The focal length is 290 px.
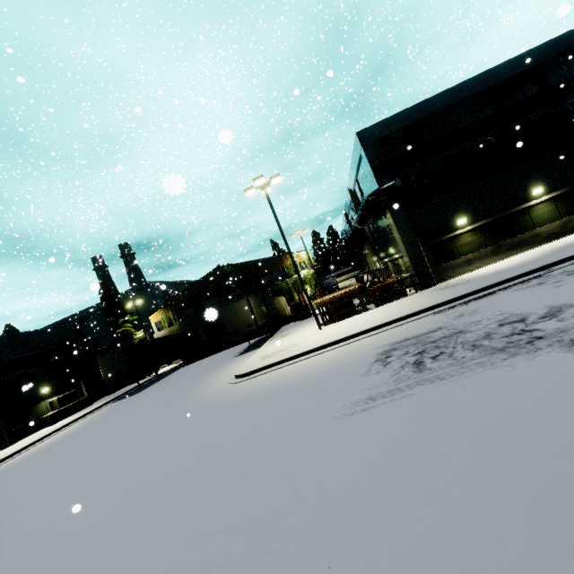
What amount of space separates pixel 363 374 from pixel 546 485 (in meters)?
5.32

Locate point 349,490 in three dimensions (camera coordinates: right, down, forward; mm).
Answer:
(890, 2900, 4098)

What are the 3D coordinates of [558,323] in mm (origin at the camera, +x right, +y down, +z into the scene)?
(6348, 850, 6715)

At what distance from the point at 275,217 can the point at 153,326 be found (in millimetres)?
30806

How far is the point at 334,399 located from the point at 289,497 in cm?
320

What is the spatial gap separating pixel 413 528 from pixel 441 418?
7.20 ft

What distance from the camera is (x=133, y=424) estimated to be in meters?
13.6

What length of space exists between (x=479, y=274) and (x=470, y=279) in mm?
745

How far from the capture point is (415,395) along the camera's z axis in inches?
238

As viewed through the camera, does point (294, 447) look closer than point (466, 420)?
No

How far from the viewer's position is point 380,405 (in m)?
6.17

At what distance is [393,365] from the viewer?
8164 mm

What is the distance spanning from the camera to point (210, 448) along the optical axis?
7.43 meters

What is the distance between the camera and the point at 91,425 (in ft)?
58.2

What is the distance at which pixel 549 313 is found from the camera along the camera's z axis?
7480 mm

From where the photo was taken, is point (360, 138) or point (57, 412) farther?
point (57, 412)

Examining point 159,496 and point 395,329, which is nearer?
point 159,496

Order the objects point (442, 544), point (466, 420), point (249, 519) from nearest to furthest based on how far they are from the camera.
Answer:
1. point (442, 544)
2. point (249, 519)
3. point (466, 420)

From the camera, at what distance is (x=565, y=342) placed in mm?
5781

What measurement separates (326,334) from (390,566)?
1244 centimetres

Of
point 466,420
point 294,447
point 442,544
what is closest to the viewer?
point 442,544

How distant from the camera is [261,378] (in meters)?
12.8

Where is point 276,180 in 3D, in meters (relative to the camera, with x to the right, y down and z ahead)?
(-0.65, -6.67, 18.02)
